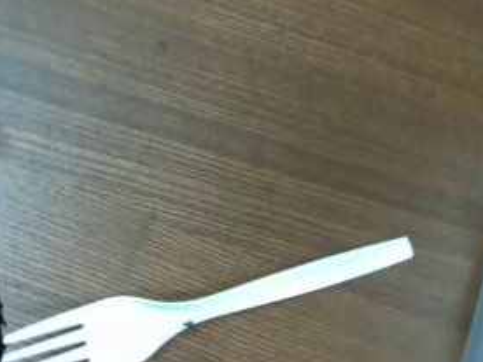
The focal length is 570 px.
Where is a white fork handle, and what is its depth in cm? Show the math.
Position in the image: (335, 270)
Edges: (193, 313), (410, 246)
Size in the image = sqrt((410 - 193)^2 + (313 - 246)^2) = 227 px
True size: about 9.8 cm
Distance = focal length * true size / size in the image = 570 * 9.8 / 227 = 24.6 cm
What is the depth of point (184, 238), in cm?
23.4
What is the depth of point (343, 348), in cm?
23.2
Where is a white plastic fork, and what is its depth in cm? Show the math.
Position in the image: (125, 326)
Edges: (59, 353), (404, 238)
Size in the image = sqrt((404 - 59)^2 + (353 - 238)^2) = 364 px
True size: about 14.7 cm
Distance = focal length * true size / size in the image = 570 * 14.7 / 364 = 23.0 cm
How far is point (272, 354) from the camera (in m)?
0.226
